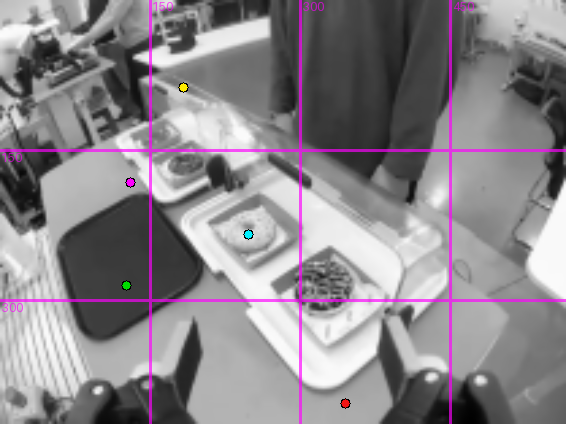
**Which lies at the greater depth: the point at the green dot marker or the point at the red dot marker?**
point at the green dot marker

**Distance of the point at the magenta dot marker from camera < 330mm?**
No

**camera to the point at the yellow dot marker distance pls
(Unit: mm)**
822

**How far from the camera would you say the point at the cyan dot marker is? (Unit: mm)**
597

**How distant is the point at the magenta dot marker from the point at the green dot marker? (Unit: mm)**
342

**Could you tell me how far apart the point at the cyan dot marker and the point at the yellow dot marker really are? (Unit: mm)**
473

